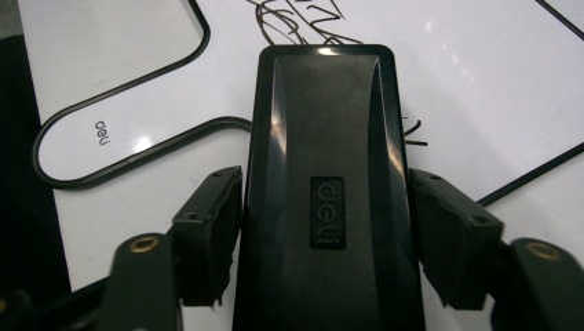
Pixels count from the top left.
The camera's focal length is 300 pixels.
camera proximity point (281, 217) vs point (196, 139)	point (281, 217)
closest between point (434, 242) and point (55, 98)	point (434, 242)
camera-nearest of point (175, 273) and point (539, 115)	point (175, 273)
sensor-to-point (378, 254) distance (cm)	7.3
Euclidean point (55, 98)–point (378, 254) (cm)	16.6
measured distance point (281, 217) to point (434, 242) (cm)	3.7
